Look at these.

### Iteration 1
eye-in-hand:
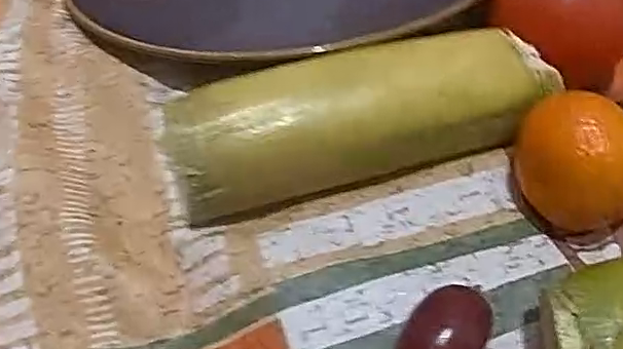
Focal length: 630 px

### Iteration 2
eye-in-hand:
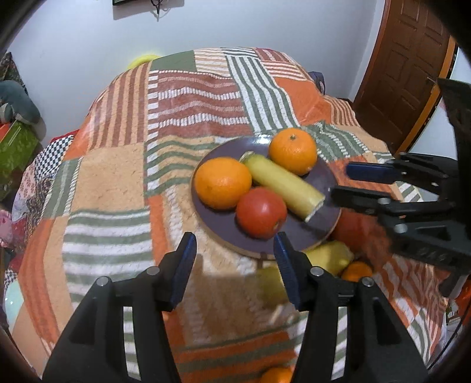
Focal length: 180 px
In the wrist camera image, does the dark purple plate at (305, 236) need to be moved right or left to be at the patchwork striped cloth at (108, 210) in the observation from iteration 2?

Left.

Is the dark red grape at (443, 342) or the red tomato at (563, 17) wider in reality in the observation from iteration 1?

The red tomato.

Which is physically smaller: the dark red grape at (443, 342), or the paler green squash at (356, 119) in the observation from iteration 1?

The dark red grape.

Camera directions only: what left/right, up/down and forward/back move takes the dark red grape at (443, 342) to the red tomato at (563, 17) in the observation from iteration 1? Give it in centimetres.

Right: 4.4 cm, then up: 8.9 cm, then forward: 3.7 cm.

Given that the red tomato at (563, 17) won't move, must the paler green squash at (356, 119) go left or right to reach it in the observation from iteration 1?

Right.

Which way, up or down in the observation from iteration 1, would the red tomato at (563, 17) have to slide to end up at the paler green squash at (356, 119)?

Down.

